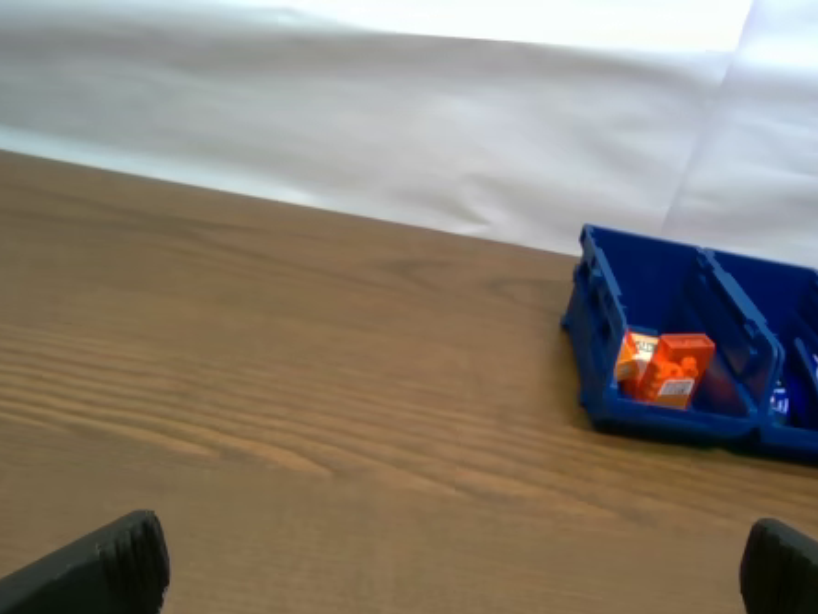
**Question:** How much length does the orange box at (673, 375) have? Round it.
**Answer:** 5 cm

